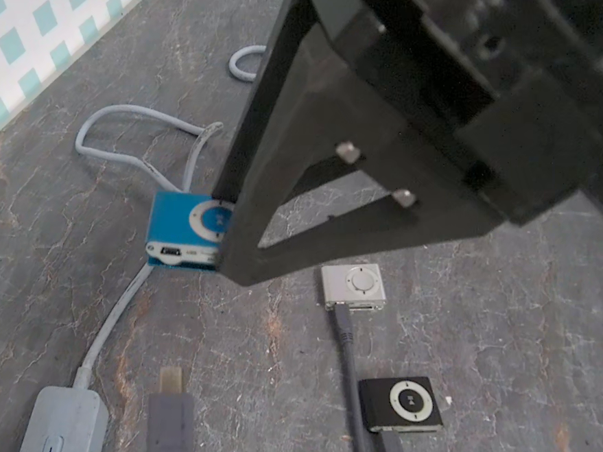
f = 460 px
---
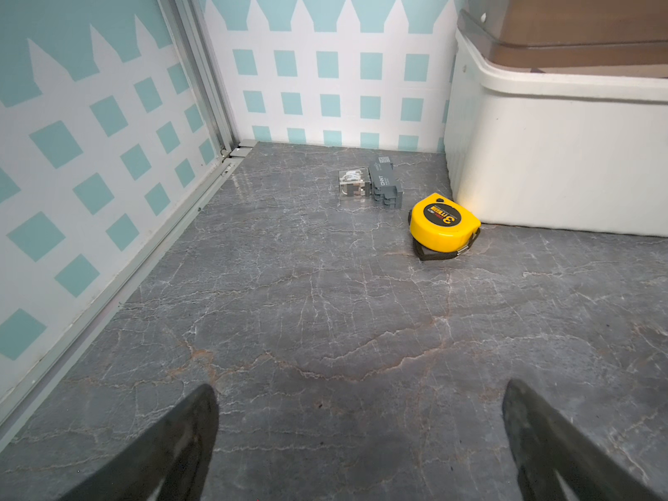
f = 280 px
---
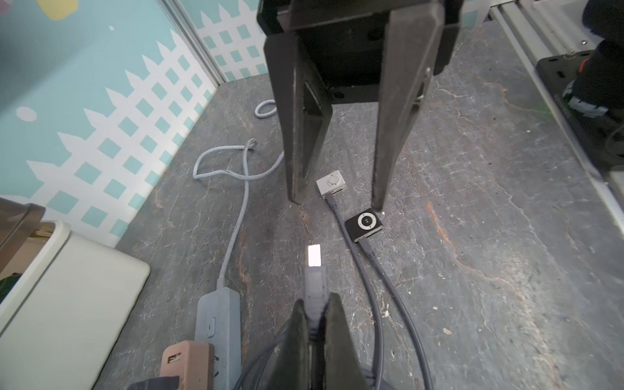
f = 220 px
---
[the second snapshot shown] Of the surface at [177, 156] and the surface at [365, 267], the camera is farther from the surface at [177, 156].
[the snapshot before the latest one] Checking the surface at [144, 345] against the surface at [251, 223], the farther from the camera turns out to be the surface at [251, 223].
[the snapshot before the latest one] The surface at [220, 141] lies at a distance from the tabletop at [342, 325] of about 0.376 meters.
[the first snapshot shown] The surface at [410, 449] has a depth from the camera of 0.291 meters.
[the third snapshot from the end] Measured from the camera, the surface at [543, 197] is 0.117 meters away.
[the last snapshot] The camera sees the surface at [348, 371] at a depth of 0.061 meters.
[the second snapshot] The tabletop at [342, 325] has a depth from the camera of 0.219 meters.
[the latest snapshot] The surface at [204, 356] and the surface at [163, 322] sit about 0.131 meters from each other.
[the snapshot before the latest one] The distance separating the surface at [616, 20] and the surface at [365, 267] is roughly 0.224 meters.
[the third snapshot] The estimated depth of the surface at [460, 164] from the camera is 0.295 meters.
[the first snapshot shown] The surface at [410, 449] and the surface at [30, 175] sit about 0.391 meters from each other.
